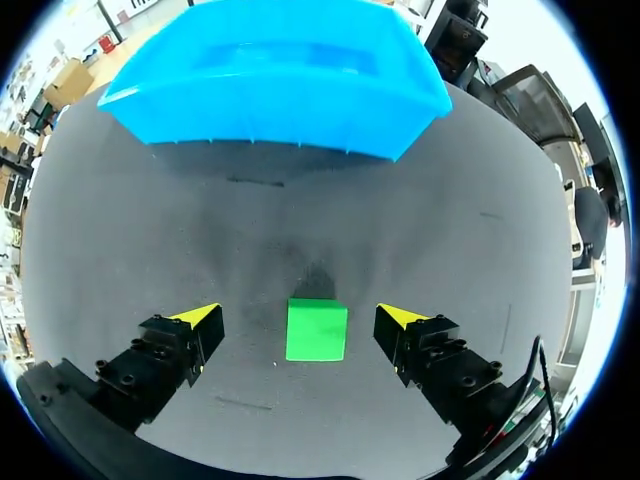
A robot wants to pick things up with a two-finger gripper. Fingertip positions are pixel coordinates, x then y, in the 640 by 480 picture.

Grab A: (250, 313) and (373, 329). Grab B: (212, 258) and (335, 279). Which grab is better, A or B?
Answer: A

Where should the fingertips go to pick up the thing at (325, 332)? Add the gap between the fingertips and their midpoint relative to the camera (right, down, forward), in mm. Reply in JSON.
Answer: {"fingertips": [[269, 322], [357, 322]], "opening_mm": 50, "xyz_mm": [3, 51, 112]}

